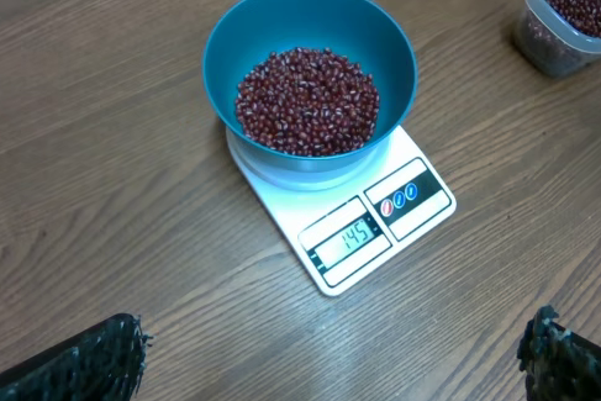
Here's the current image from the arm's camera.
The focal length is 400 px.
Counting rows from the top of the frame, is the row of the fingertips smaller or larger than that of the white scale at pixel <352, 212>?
Larger.
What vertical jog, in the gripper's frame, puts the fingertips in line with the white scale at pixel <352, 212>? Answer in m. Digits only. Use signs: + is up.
-0.097
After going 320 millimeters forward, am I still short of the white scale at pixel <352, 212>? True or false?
False.
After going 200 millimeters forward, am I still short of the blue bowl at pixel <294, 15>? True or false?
True.
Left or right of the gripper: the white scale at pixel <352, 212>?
right
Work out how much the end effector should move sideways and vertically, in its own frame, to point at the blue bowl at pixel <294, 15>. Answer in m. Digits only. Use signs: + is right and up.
-0.039, 0.060
